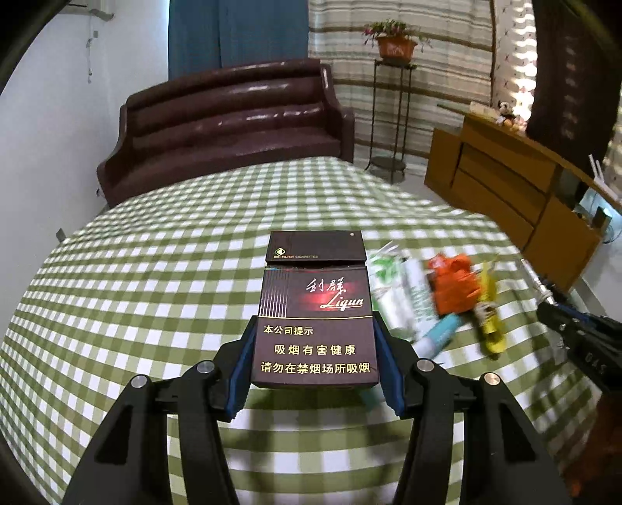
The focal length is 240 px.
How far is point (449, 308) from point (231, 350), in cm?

15.9cm

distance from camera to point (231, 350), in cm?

8.6cm

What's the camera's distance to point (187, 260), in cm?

22.9cm

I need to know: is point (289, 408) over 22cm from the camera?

no

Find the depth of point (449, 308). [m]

0.163m

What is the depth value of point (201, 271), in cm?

21.8cm

